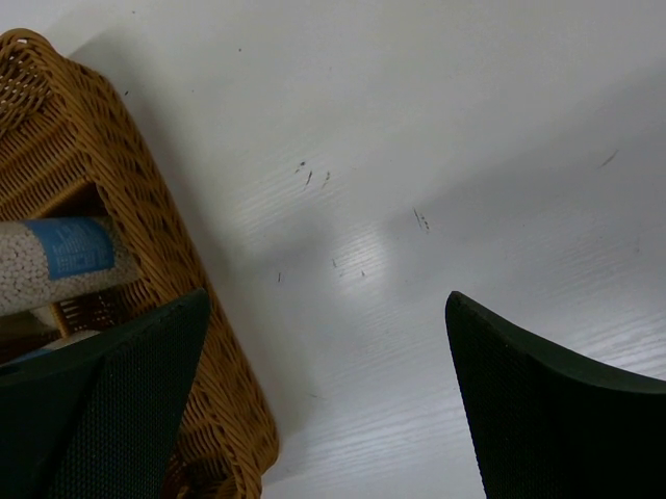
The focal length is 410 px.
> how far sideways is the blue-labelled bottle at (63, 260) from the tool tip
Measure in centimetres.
left 17.5 cm
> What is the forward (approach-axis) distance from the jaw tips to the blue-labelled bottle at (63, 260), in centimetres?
around 7.9 cm
